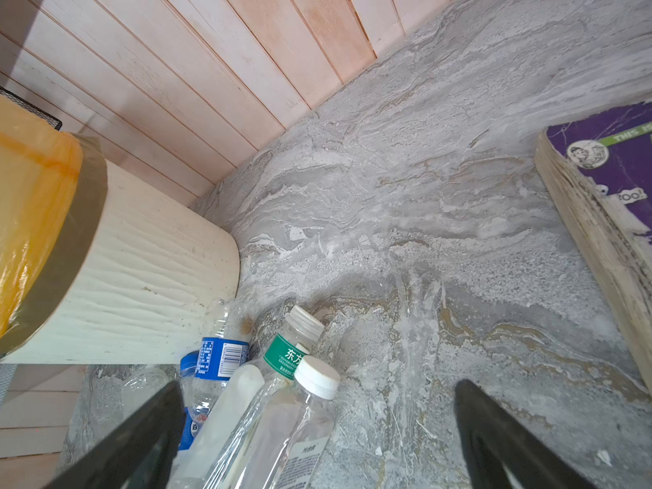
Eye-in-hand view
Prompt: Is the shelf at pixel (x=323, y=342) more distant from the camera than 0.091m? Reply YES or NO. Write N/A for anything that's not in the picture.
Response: N/A

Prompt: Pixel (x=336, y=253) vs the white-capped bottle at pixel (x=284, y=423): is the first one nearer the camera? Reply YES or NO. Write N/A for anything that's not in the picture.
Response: NO.

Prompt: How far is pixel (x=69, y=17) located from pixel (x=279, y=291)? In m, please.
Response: 0.469m.

